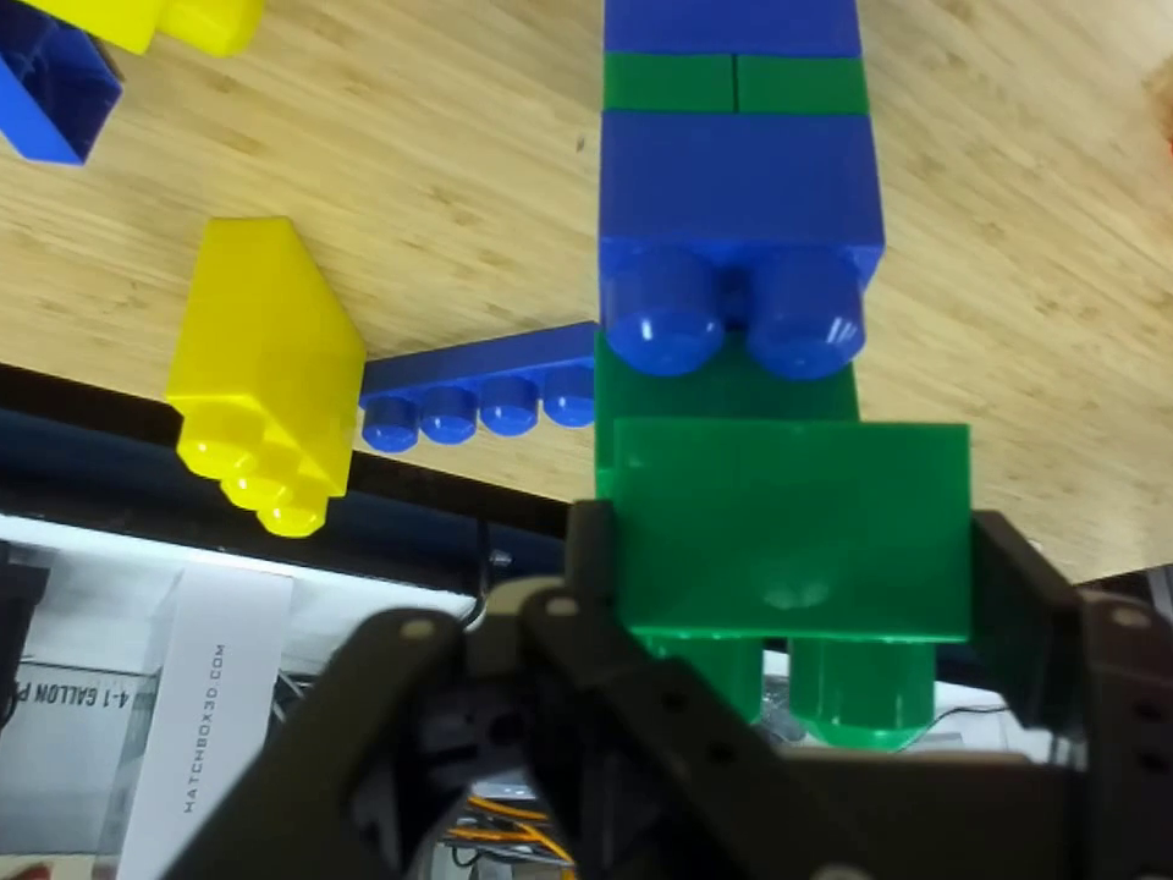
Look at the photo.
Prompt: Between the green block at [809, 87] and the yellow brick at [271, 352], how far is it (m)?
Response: Around 0.209 m, point to point.

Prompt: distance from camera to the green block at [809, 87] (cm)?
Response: Maybe 21.6 cm.

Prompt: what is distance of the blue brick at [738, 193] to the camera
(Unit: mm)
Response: Approximately 203 mm.

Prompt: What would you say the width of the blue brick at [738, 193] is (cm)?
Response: I'd put it at 6.2 cm.

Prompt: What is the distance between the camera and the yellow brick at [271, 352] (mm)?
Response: 323 mm.

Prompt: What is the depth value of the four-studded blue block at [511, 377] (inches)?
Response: Approximately 15.9 in.

